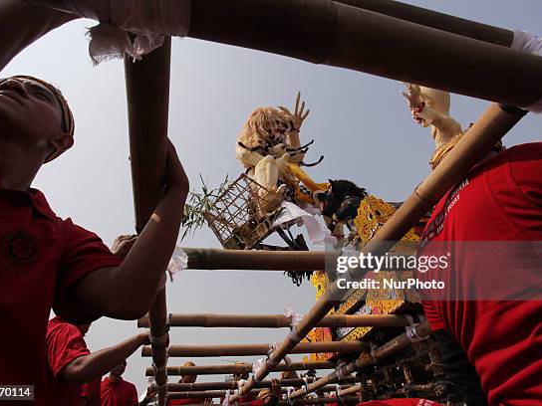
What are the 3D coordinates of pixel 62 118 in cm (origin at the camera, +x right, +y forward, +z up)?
(-76, 167, 31)

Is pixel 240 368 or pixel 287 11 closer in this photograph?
pixel 287 11

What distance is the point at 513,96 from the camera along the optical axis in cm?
122

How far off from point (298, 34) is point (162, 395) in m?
5.99

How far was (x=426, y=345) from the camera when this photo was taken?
514 cm

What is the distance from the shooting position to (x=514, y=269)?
155 centimetres

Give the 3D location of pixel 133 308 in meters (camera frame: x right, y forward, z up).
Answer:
(-0.38, 1.25, -0.29)

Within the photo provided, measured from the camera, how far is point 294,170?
8095 mm

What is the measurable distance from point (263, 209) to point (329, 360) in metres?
2.95

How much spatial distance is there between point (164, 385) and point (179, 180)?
476cm

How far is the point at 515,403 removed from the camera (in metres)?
1.48

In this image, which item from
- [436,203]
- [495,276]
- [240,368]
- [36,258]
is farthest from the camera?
[240,368]

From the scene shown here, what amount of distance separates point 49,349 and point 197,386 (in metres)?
5.81

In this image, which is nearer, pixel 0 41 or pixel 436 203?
pixel 0 41

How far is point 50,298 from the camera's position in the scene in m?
1.29

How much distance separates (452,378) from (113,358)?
1.78 meters

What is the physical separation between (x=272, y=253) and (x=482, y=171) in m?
1.60

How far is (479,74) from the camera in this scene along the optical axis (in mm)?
1148

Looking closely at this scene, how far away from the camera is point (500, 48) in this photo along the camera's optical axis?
46.6 inches

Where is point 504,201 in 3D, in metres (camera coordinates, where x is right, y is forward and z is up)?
(0.82, 1.60, 0.01)

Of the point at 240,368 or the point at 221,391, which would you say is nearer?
the point at 240,368

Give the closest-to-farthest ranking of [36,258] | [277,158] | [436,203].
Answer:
[36,258] → [436,203] → [277,158]

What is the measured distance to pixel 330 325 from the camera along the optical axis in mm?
4841
